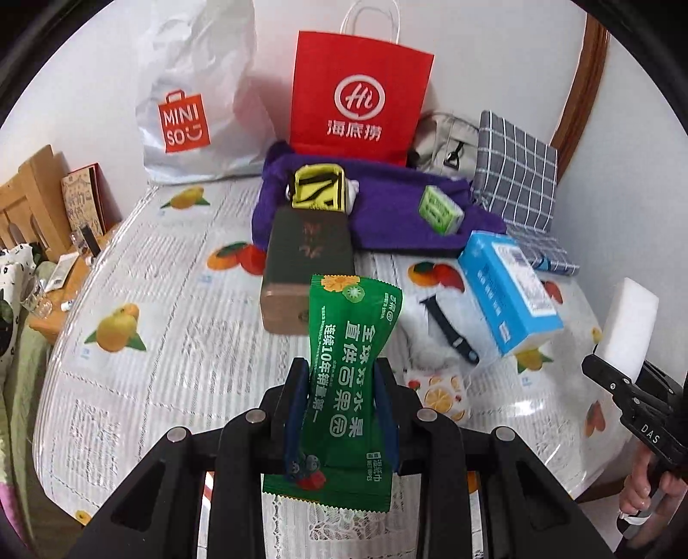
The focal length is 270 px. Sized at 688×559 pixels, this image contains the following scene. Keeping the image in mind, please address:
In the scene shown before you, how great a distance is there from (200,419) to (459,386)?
240 mm

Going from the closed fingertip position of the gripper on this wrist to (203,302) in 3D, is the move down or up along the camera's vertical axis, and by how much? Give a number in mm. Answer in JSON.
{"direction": "up", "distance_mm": 31}

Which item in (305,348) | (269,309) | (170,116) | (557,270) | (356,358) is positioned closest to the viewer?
(356,358)

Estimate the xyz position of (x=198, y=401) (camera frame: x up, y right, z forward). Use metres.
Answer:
(-0.088, -0.121, 0.190)

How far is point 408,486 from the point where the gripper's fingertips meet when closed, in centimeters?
14.0

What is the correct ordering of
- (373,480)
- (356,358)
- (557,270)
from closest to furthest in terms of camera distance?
1. (373,480)
2. (356,358)
3. (557,270)

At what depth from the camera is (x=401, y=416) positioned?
2.96 inches

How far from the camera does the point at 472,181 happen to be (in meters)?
0.450

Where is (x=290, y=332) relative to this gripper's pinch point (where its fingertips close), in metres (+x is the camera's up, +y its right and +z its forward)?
(0.003, -0.046, 0.111)

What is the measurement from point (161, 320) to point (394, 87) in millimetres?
481

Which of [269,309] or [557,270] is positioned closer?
[269,309]

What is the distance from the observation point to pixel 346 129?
39.9cm

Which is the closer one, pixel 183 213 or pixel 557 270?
pixel 183 213

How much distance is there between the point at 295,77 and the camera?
1.039ft

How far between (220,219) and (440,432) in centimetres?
36.4

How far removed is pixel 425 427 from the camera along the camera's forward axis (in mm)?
69

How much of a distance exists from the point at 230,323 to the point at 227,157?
0.284m

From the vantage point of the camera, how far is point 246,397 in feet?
0.660

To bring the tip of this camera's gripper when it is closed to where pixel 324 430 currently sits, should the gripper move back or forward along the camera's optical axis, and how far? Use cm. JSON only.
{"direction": "back", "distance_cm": 3.7}

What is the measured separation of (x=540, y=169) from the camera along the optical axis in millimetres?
411

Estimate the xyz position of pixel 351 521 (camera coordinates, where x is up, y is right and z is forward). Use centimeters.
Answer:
(-17.2, 0.9, 15.1)

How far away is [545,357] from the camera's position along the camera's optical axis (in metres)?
0.275

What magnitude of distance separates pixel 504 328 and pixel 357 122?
39.8cm

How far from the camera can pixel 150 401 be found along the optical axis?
0.178 meters

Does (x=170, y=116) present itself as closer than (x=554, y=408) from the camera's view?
No

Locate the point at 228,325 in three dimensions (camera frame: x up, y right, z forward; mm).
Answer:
(-26, -109, 241)

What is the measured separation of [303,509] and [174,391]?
147 mm
